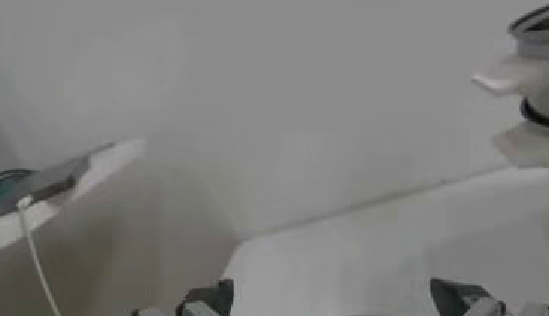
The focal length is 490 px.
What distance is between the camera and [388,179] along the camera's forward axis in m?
0.727

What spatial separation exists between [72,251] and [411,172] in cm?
58.5

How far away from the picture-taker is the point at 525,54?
1.197 feet

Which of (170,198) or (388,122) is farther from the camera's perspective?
(170,198)

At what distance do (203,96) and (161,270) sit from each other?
12.26 inches

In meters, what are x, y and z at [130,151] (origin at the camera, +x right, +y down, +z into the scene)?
(-0.184, -0.008, 0.645)

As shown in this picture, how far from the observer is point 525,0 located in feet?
2.062

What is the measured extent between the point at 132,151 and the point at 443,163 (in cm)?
43.6

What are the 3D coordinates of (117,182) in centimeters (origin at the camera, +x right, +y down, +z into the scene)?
(-25.3, 4.0, 80.9)

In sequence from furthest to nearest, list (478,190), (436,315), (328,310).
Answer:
(478,190) > (328,310) > (436,315)

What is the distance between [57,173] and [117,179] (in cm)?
31.0

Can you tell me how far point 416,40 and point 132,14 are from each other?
408 mm

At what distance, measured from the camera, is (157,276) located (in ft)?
2.771

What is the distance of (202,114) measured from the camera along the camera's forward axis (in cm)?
75.1

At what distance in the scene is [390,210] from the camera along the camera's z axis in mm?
687

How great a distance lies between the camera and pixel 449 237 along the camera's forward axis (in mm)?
552

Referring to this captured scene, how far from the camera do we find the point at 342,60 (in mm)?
692

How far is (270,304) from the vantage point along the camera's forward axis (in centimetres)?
55.4

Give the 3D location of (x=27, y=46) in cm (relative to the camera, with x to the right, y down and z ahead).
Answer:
(-37.3, -16.7, 77.0)

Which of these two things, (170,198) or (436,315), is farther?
(170,198)

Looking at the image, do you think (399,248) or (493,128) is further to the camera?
(493,128)

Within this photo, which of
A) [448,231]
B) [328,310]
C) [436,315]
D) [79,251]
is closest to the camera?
[436,315]

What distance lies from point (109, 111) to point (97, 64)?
0.232ft
